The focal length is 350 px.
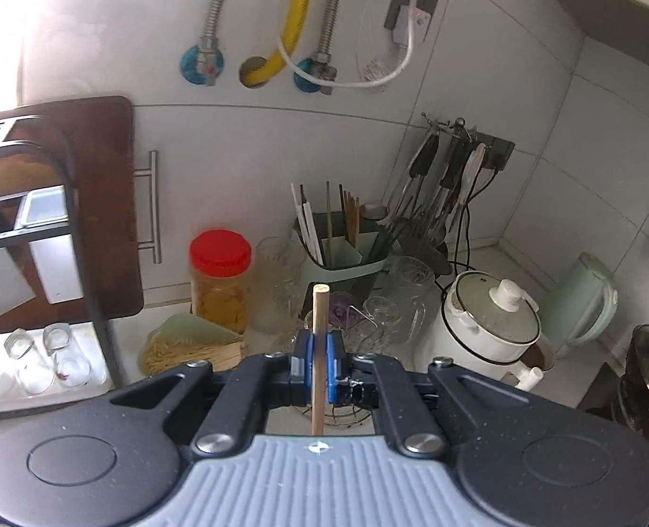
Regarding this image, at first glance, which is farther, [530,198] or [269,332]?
[530,198]

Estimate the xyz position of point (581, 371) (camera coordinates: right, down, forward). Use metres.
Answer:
(0.669, 0.285, 0.706)

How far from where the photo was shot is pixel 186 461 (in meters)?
0.055

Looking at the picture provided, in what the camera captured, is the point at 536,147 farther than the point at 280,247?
Yes

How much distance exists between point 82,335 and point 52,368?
0.093 metres

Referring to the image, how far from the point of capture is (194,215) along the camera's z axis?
19.96 inches

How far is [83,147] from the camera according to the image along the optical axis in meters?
0.331

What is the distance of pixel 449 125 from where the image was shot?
585mm

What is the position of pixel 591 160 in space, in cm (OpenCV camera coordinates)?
(79.9, -30.3, 79.6)

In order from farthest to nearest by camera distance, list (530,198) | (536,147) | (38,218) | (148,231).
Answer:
(530,198) → (536,147) → (148,231) → (38,218)

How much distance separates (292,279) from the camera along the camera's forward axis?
0.547m

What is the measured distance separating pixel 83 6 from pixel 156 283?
1.471 feet

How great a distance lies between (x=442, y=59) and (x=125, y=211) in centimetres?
58.3

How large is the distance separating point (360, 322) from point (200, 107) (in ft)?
1.242

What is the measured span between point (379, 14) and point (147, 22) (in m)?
0.334

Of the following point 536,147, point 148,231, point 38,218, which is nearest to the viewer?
point 38,218

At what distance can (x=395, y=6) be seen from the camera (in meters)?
0.432

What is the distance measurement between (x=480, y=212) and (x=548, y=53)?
509 millimetres

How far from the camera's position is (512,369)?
516 millimetres

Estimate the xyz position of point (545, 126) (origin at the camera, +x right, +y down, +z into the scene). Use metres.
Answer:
(0.667, -0.410, 0.856)

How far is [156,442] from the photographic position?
0.057m

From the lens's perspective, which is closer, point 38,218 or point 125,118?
point 38,218

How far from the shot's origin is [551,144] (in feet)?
2.950
